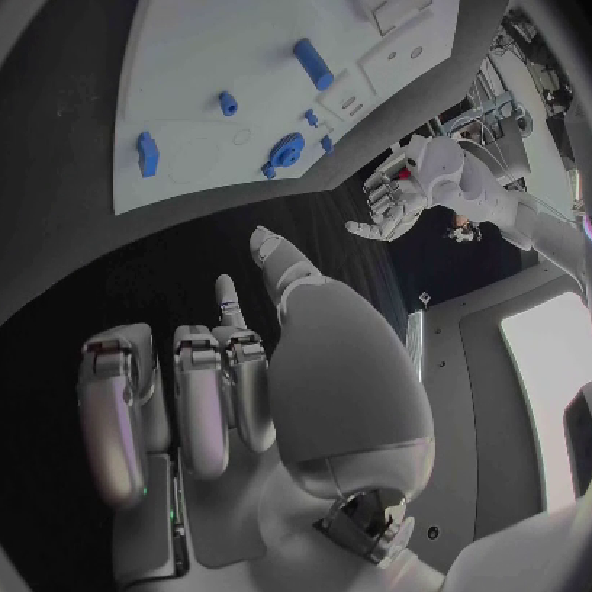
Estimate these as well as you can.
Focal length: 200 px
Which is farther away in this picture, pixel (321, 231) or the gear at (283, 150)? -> pixel (321, 231)
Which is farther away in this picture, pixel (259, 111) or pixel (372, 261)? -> pixel (372, 261)
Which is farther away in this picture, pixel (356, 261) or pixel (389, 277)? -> pixel (389, 277)
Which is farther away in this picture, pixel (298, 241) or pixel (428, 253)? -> pixel (428, 253)
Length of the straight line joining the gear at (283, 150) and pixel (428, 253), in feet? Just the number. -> 10.3
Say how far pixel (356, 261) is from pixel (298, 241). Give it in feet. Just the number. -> 2.4
